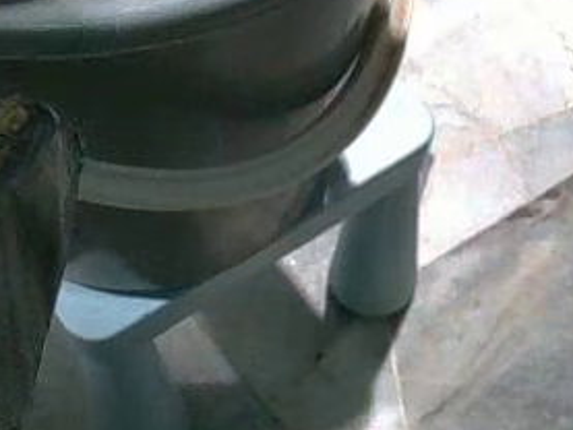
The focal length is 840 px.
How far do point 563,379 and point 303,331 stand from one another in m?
0.230

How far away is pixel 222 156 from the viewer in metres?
0.333

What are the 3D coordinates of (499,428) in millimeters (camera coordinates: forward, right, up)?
(721, 179, -179)

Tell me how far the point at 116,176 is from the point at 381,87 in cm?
14.9

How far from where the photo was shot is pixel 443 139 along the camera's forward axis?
2.782ft

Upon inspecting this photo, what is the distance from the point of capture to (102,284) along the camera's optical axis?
0.504 meters

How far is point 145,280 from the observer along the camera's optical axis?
19.62 inches

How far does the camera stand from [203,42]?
0.271 meters

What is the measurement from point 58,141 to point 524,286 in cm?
73.2

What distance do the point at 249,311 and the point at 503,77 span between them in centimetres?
37.1

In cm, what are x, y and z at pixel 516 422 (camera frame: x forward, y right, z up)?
(72.4, 19.4, -17.5)

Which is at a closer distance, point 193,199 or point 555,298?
point 193,199

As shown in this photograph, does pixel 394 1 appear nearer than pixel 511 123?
Yes

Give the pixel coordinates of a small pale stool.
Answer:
(365, 216)

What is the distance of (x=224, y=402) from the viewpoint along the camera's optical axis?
729mm

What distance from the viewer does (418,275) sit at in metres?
0.783

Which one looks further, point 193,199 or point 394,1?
point 394,1

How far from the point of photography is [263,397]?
730 mm
